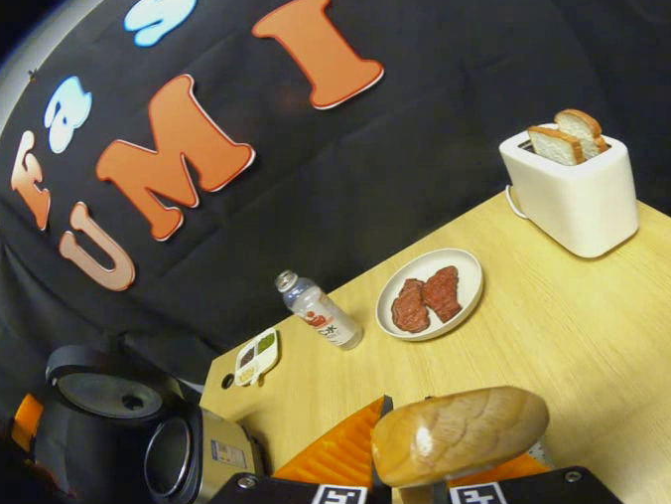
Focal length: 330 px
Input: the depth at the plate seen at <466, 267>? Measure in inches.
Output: 20.3 in
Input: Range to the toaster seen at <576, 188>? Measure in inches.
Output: 11.6 in
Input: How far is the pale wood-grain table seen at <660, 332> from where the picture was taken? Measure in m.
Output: 0.204 m
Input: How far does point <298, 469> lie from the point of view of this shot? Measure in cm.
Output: 8.3 cm
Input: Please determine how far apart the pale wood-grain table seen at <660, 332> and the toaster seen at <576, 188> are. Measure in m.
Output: 0.226 m
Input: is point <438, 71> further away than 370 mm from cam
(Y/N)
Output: Y
